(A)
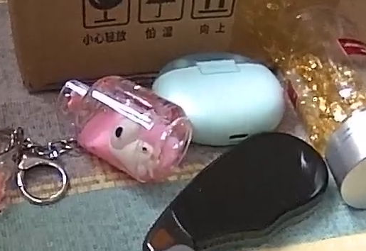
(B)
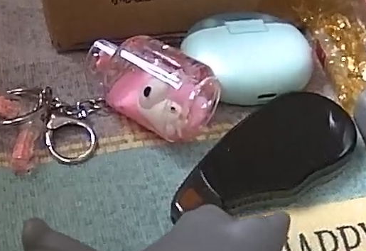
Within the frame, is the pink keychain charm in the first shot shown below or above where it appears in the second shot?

Below

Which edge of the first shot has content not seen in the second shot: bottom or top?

Top

